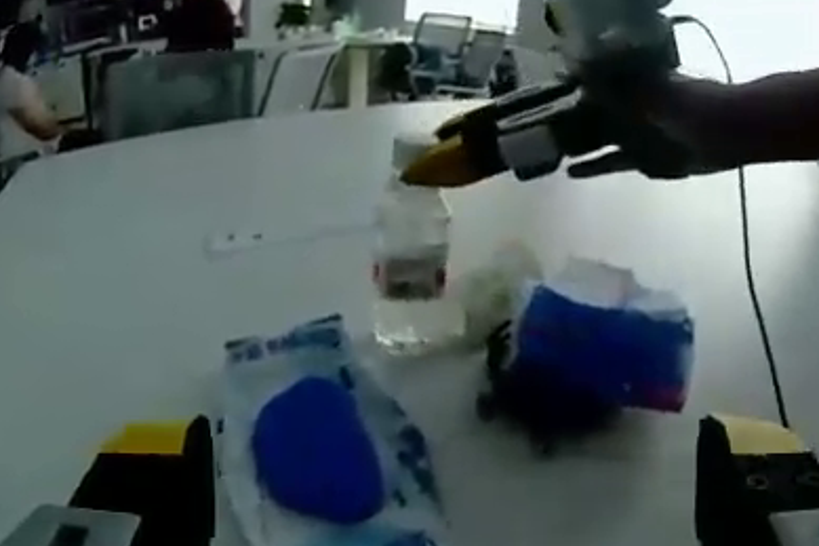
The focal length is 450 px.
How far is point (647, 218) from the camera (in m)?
0.568
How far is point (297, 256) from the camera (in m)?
0.444
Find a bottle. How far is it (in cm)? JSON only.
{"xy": [420, 321], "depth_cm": 35.6}
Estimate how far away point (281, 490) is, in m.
0.212
